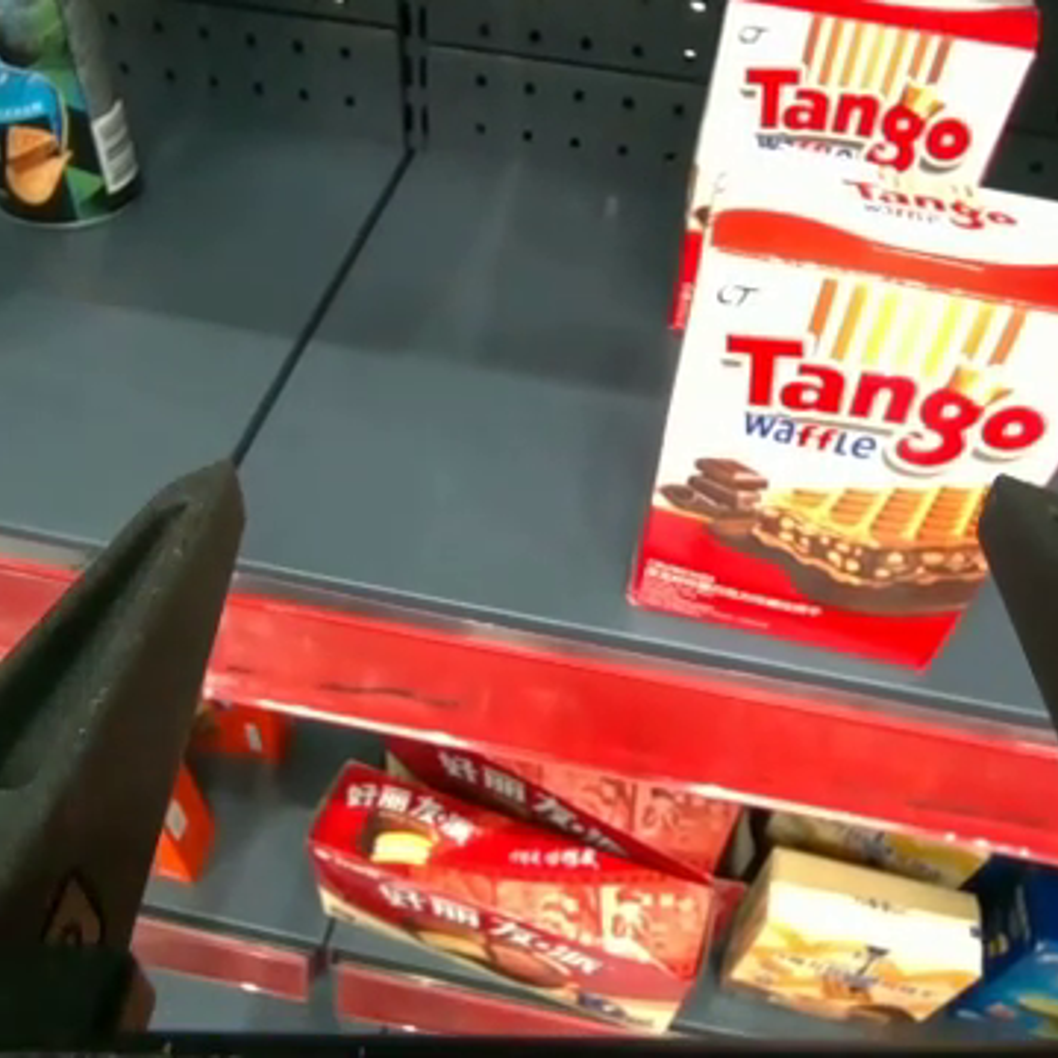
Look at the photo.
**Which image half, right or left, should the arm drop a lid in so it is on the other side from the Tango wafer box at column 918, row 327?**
left

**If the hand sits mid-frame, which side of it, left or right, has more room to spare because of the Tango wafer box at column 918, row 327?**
left

